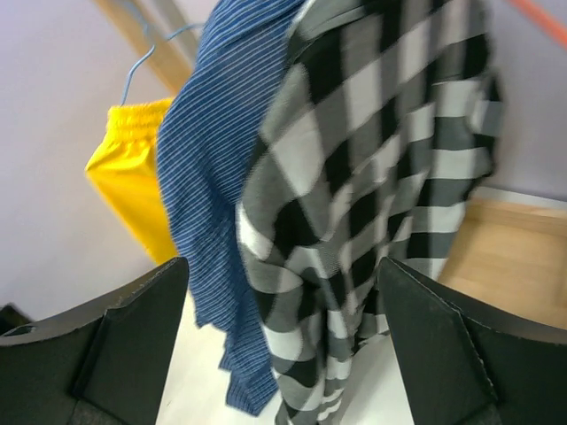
Input: Would you say the shirt located at (381, 128) is less than 30 cm from the gripper's fingertips? Answer yes or no.
Output: yes
